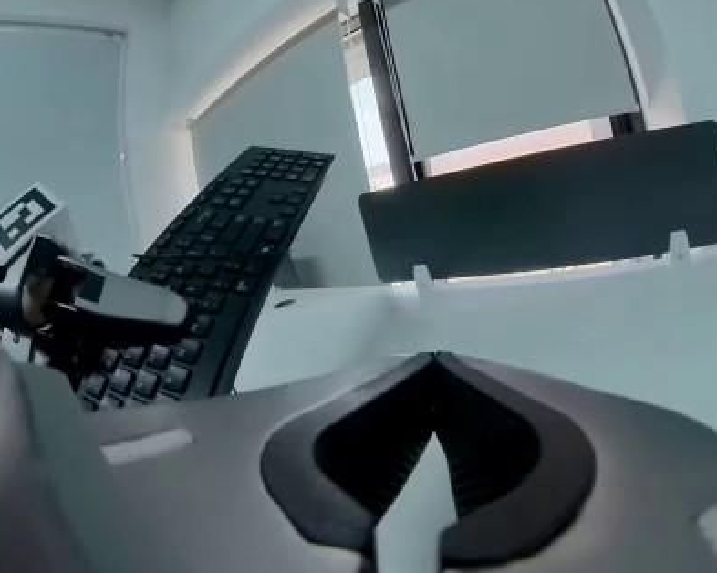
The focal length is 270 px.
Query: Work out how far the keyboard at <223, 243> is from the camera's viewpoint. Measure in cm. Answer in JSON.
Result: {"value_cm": 24.5}
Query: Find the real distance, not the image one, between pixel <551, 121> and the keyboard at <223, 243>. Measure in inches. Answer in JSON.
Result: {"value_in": 30.4}
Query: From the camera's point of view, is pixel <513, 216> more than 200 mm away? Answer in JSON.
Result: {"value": true}
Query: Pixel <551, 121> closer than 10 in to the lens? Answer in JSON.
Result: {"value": false}
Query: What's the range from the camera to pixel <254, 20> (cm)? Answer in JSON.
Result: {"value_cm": 75.3}
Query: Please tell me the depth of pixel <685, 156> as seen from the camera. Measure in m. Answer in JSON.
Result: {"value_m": 0.211}
